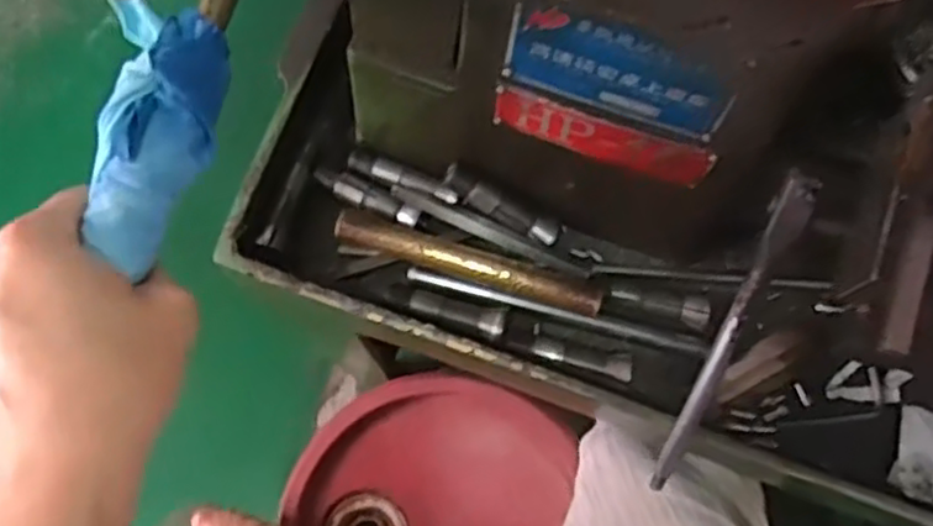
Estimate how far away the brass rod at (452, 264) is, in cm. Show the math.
Opposite edges: (337, 222), (602, 303)
Real size ≈ 16.3 cm
Size in pixels = √((602 − 337)² + (303 − 222)²) = 277 px
Focal length ≈ 850 px
Distance = focal length × real size / size in pixels = 850 × 16.3 / 277 = 50.0 cm
